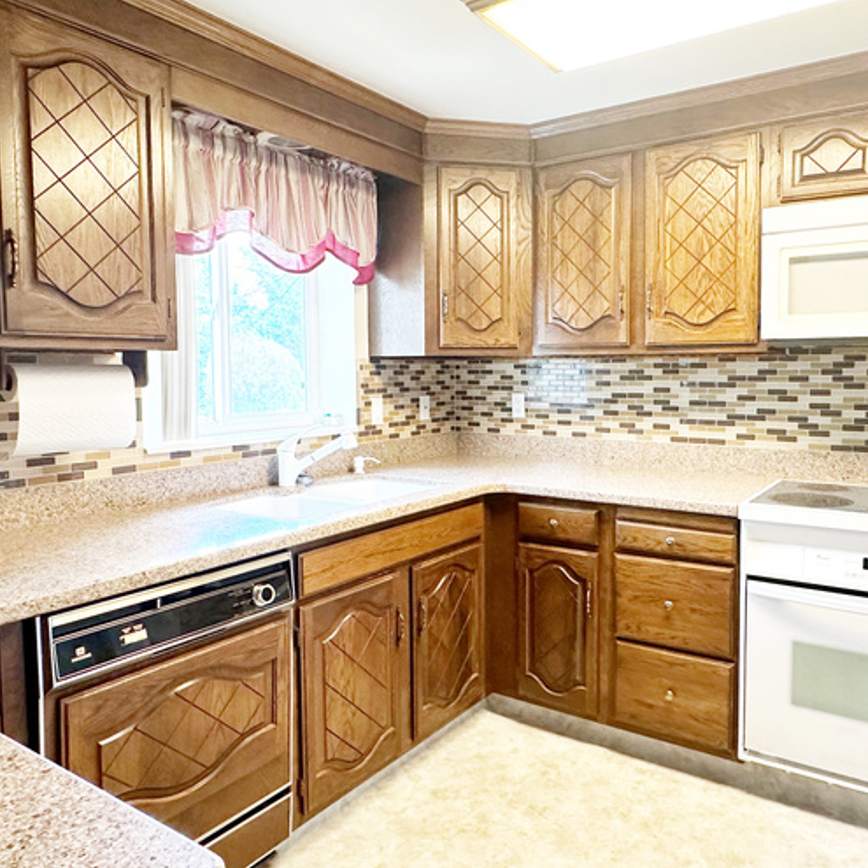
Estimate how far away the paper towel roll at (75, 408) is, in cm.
177.1
